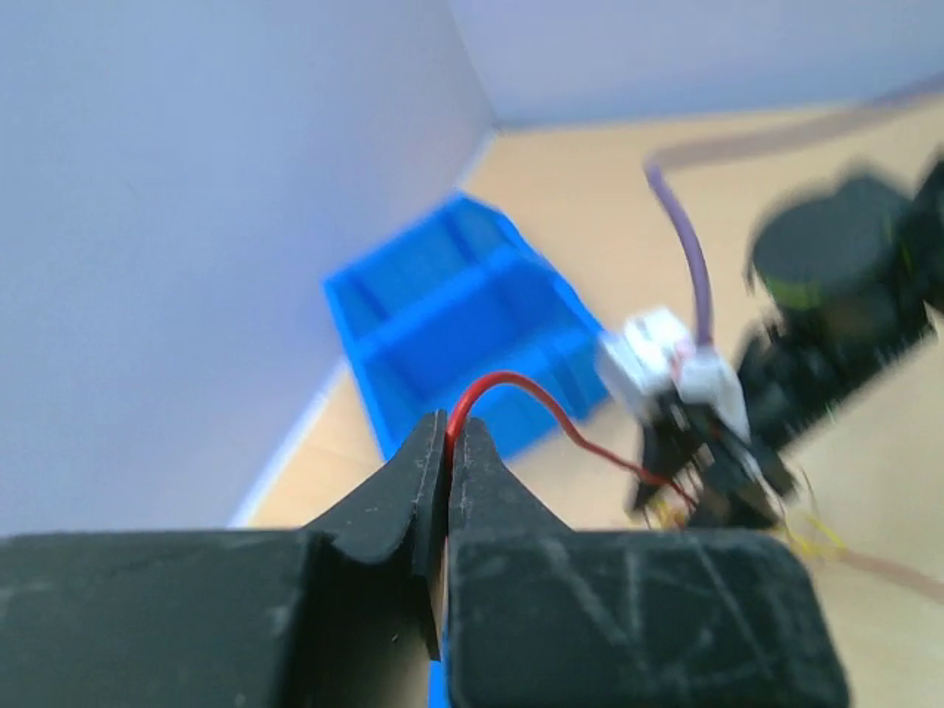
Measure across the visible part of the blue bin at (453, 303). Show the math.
Actual size: about 24.1 cm
Edge pixels: (353, 367), (571, 290)
Size in the image = sqrt((571 - 353)^2 + (367 - 290)^2) = 231 px
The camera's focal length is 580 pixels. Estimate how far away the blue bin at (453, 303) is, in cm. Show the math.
Distance = focal length * actual size / size in the image = 580 * 24.1 / 231 = 60.5 cm
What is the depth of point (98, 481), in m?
0.549
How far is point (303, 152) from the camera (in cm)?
67.6
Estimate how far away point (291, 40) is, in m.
0.637
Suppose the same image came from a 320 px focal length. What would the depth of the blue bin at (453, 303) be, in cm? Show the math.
Distance = focal length * actual size / size in the image = 320 * 24.1 / 231 = 33.4 cm
